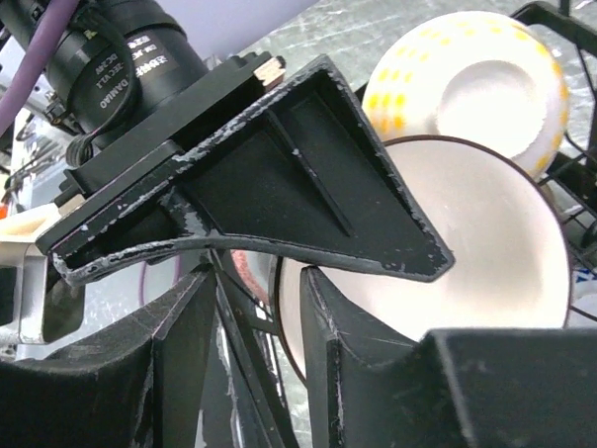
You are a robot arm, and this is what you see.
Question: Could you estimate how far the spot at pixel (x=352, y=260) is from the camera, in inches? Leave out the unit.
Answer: 5.5

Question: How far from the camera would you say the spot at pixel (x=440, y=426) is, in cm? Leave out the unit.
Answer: 3.4

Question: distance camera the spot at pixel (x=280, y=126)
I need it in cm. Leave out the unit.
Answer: 12.8

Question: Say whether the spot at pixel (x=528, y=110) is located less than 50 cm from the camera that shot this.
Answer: Yes.

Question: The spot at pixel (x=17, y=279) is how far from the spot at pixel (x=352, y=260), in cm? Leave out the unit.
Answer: 12.8

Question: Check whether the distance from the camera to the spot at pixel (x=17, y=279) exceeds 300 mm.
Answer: No.

